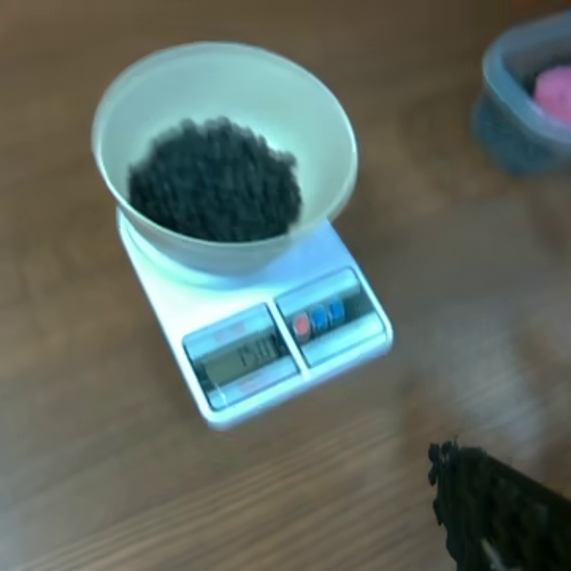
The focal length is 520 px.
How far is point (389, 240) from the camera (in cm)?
42.4
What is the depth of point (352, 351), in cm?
36.3
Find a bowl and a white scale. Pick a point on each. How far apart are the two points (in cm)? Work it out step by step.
Bowl: at (210, 80), depth: about 38.0 cm
White scale: at (268, 330), depth: about 36.1 cm
Difference in the image plane: about 18.8 cm
Depth difference = 38.0 - 36.1 = 1.9 cm
Total distance = sqrt(difference in the image plane^2 + depth difference^2) = sqrt(18.8^2 + 1.9^2) = 18.9 cm
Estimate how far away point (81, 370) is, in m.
0.36
